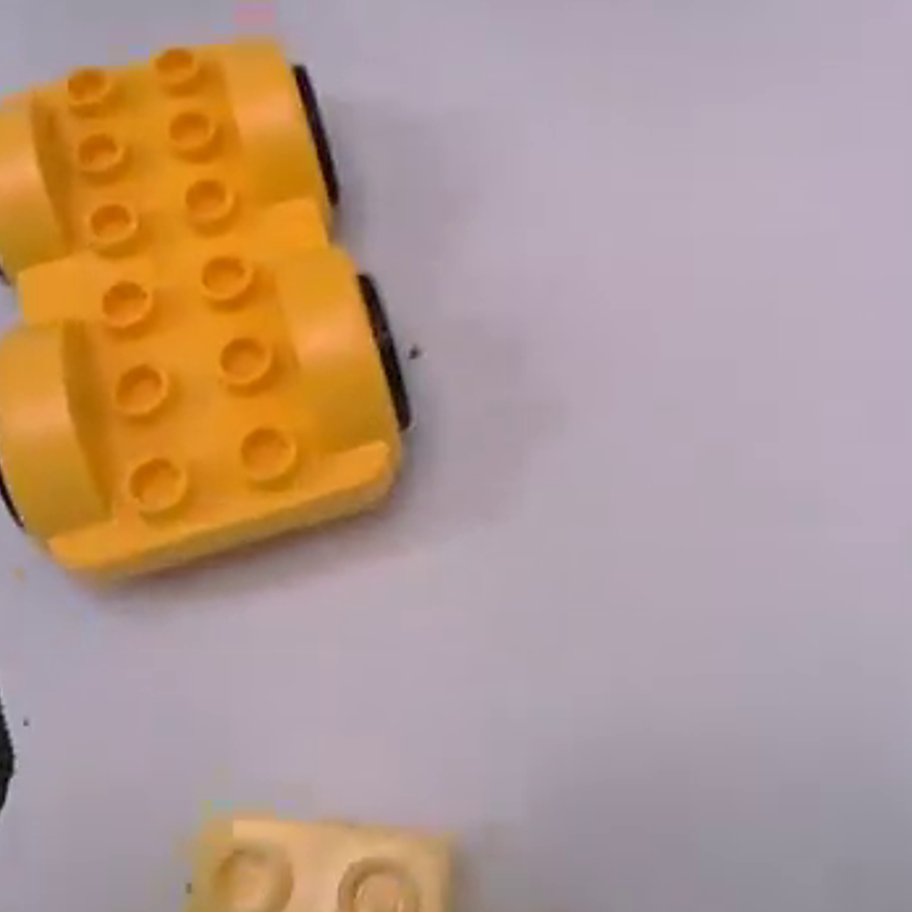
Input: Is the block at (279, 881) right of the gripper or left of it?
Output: left
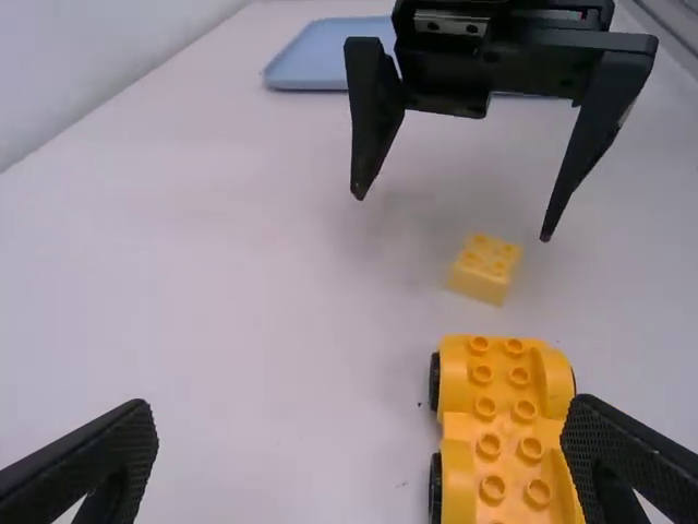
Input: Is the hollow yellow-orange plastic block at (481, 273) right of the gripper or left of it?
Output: right
